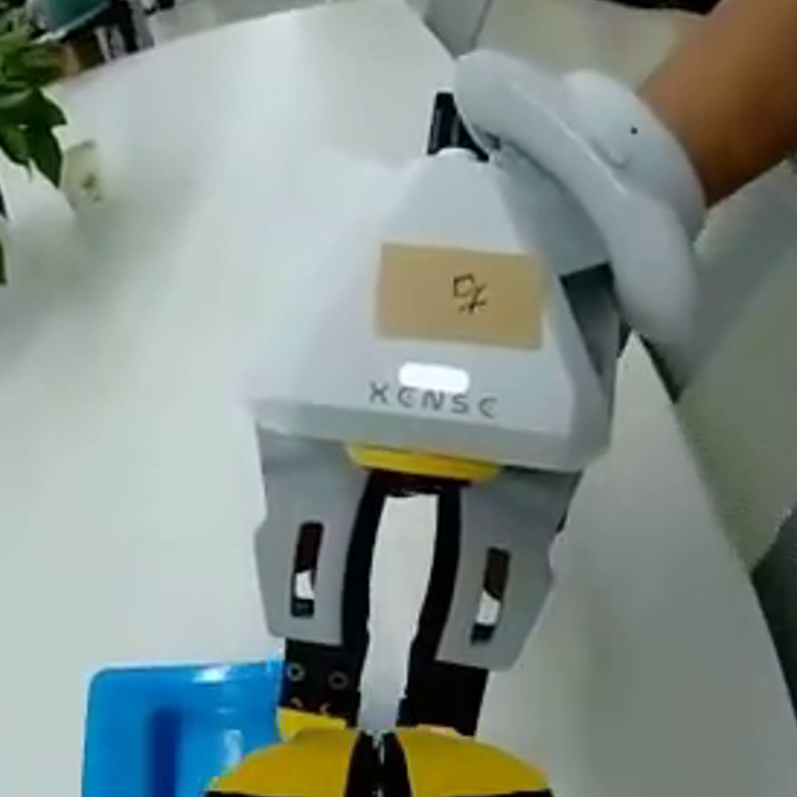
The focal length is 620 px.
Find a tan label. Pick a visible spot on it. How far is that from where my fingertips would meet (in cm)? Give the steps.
Where the fingertips would meet: pixel (391, 742), depth: about 11.6 cm
Tan label: pixel (440, 292), depth: about 9.0 cm
Forward = object depth - fingertip depth = 9.0 - 11.6 = -2.6 cm
Right of the fingertips: about 0.6 cm
Down from the fingertips: about -8.3 cm
Distance = sqrt(forward^2 + right^2 + down^2) = sqrt((-2.6)^2 + 0.6^2 + (-8.3)^2) = 8.7 cm
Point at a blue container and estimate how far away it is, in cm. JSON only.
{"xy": [170, 725], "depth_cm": 28.7}
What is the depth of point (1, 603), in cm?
34.7
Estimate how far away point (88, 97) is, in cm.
108.9
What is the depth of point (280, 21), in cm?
122.2
